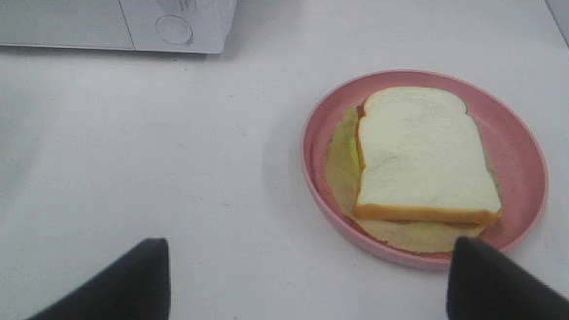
Input: Estimate the distance from the camera to the pink plate at (515, 155).
Output: 44.8cm
Input: Would the gripper still be short of the round button at (173, 29) after advancing 21cm in the direction it points? Yes or no?
Output: Yes
Input: hmm, the pink plate at (515, 155)... left of my hand or right?
Output: Right
